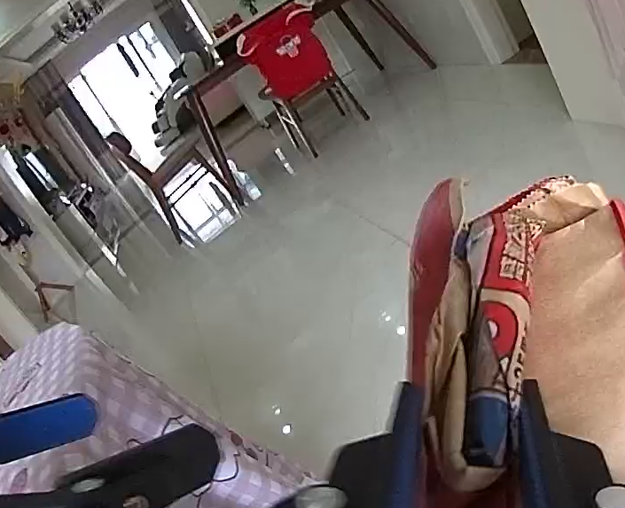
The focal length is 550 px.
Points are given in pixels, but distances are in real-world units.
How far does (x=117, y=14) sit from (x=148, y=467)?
5.221 meters

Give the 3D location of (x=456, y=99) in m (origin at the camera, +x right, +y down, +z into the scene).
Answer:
(0.637, -0.715, 2.389)

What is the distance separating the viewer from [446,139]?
6.862 ft

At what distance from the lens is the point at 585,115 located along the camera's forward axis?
1568 mm

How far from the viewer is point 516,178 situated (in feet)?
5.141

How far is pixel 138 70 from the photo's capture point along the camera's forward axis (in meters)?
4.717

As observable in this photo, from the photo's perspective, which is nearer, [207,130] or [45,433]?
[45,433]

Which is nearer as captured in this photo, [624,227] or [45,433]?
[624,227]

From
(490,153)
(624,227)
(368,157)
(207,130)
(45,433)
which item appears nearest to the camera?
(624,227)

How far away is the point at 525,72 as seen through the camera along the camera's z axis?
2217 millimetres

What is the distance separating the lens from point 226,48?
4.037 metres

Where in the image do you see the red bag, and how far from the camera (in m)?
[553,352], 0.122 m

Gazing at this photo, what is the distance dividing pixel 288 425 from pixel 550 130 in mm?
1252

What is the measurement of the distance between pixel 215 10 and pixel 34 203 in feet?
6.981

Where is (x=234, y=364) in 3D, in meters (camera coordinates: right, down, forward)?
(-0.259, 0.345, 1.720)

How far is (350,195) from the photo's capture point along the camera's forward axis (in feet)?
7.226

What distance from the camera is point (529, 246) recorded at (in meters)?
0.136

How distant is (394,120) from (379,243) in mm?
1110

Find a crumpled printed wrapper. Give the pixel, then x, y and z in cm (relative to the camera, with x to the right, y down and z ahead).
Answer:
[496, 325], at (4.2, 1.7, 12.1)
